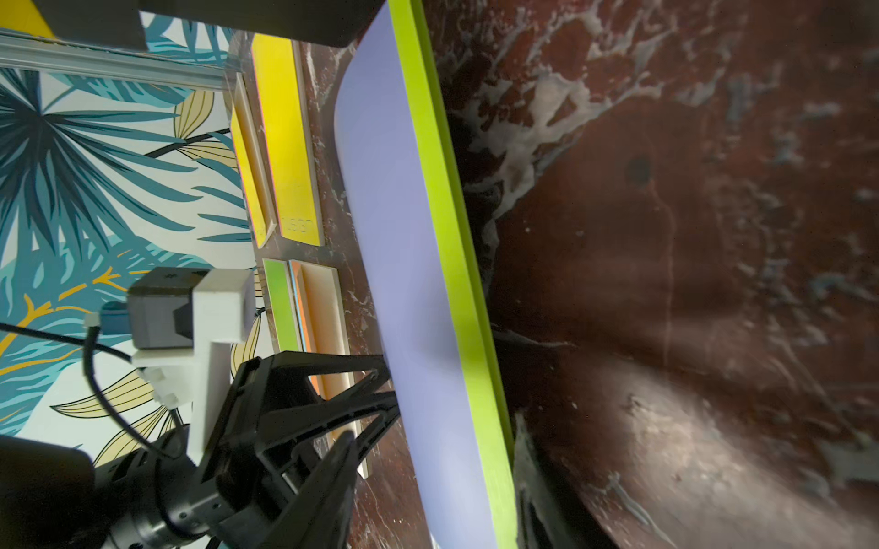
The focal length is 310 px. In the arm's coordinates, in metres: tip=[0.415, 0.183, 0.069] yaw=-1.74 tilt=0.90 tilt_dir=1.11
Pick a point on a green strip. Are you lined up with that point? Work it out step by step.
Green strip: pixel (452, 239)
Where the gripper would land if it went straight down: (471, 421)
Gap right in the image ≈ -0.008 m
Gap up in the image ≈ 0.058 m
Image right, in the arm's axes = (cos(yaw), sin(yaw)) = (cos(-1.74), sin(-1.74)) = (-0.168, -0.986)
Image up, in the arm's axes = (-sin(yaw), cos(yaw)) = (0.986, -0.168)
Move = gap right × image right + gap up × image up = -0.008 × (-0.168, -0.986) + 0.058 × (0.986, -0.168) = (0.059, -0.002) m
Goal = tip + move = (0.415, 0.183) + (0.059, -0.002) = (0.474, 0.181) m
Distance to move = √(0.059² + (-0.002)²) = 0.059 m
Lined up (within 0.02 m)? 0.059 ≥ 0.02, so no
